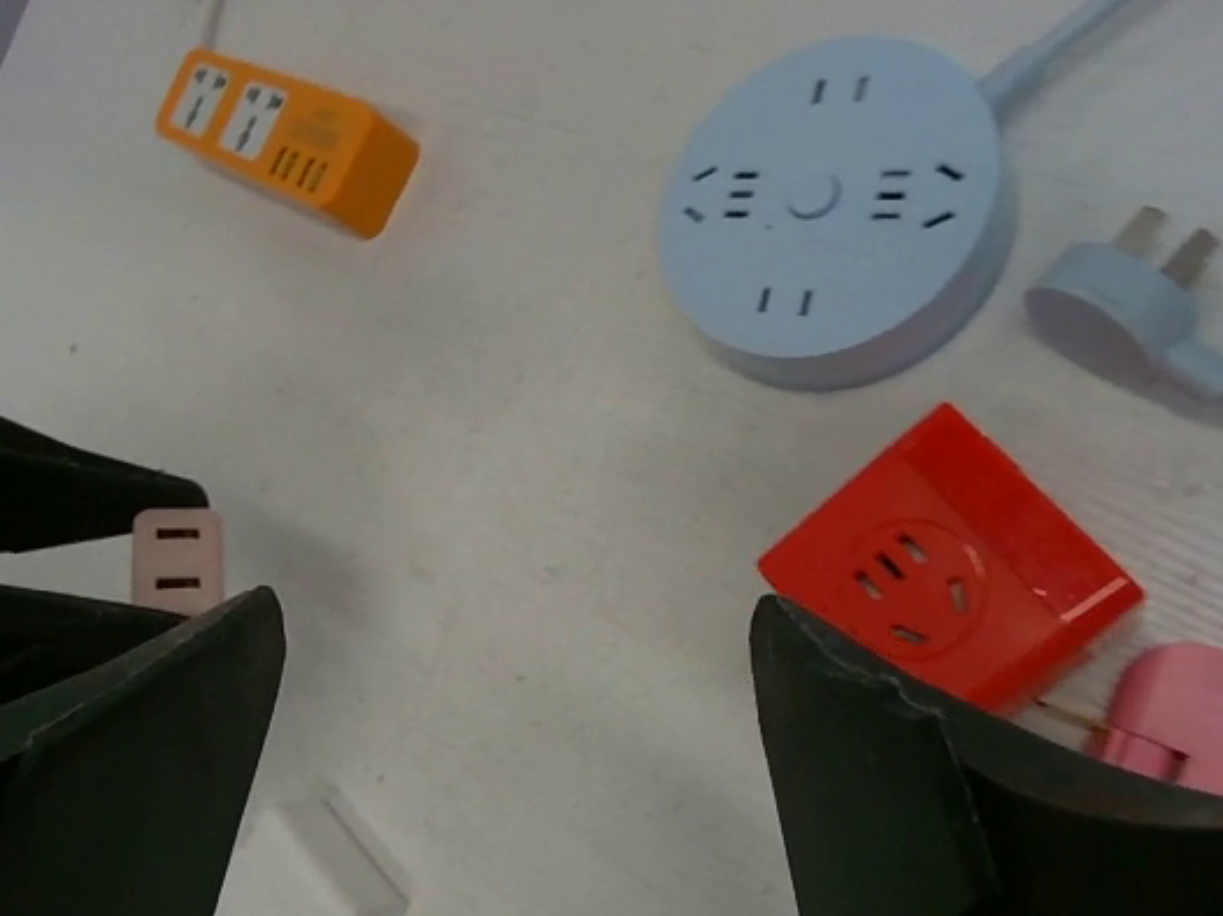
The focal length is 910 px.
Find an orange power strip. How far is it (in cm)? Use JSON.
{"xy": [308, 142], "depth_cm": 39.2}
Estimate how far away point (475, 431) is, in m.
0.351
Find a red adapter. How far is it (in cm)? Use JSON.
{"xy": [942, 561], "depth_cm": 19.7}
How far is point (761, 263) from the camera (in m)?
0.269
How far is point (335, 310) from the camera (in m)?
0.407
